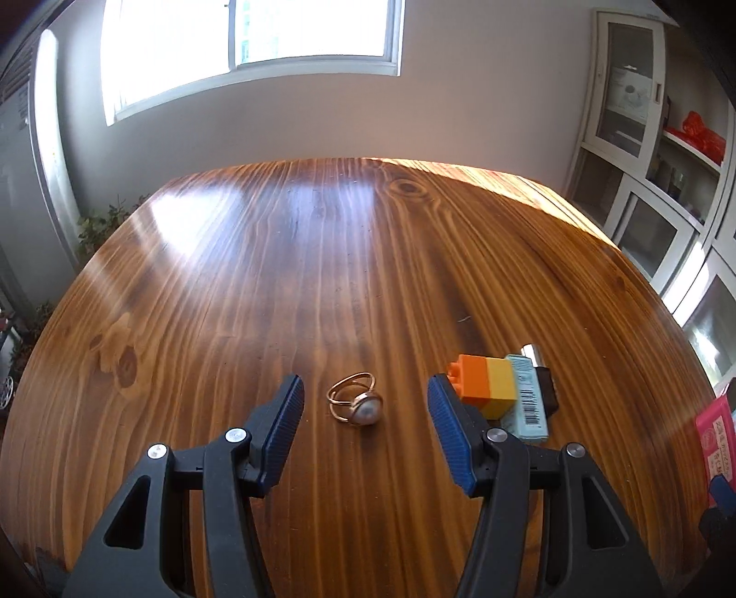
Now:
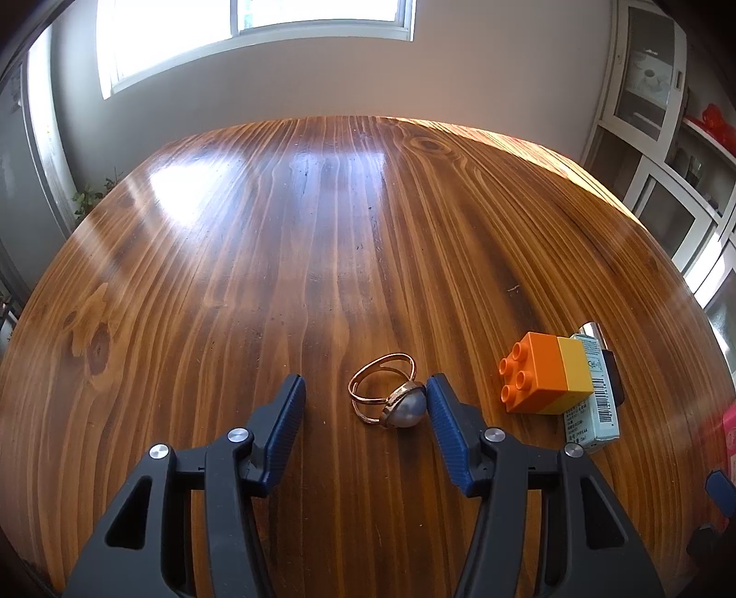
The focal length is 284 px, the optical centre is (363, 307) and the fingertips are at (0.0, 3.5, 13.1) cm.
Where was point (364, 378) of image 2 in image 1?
[338, 390]
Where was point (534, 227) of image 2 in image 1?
[494, 262]
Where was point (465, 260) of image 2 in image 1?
[424, 297]
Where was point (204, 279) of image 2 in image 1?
[216, 312]
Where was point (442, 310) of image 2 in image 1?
[401, 339]
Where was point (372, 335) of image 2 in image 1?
[344, 358]
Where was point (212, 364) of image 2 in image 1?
[224, 380]
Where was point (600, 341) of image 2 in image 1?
[538, 359]
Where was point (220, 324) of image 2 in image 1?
[229, 350]
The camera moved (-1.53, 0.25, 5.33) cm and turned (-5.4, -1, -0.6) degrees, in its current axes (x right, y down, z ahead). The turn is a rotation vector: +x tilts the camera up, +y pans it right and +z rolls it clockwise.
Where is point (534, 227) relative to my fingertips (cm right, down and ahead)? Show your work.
In image 1: (494, 262)
Lens distortion: too large to triangulate
Estimated depth ≈ 24.5 cm
Right of the camera ≈ 17.7 cm
Down from the camera ≈ -8.3 cm
Offset = (right, down, depth) − fingertips = (17.7, -8.3, 24.5) − (0.0, 3.5, 13.1) = (17.7, -11.8, 11.4) cm
Would the fingertips close on that exact spot? no
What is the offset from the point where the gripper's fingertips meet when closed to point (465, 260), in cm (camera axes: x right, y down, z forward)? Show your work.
In image 1: (424, 297)
Lens distortion: too large to triangulate
Estimated depth ≈ 20.2 cm
Right of the camera ≈ 7.7 cm
Down from the camera ≈ -3.6 cm
Offset = (right, down, depth) − fingertips = (7.7, -3.6, 20.2) − (0.0, 3.5, 13.1) = (7.7, -7.1, 7.1) cm
Would the fingertips close on that exact spot? no
